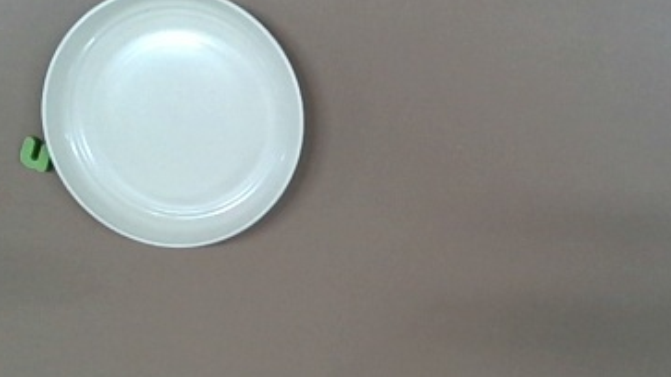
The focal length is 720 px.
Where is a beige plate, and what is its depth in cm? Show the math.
Location: (172, 8)
Edges: (41, 116), (304, 116)
Apparent size = 304 - 41 = 263 px
Real size ≈ 19.9 cm
Distance from the camera = focal length * real size / apparent size = 720 * 19.9 / 263 = 54.5 cm
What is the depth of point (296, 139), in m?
0.548
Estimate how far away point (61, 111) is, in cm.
54.8
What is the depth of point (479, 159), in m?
0.563
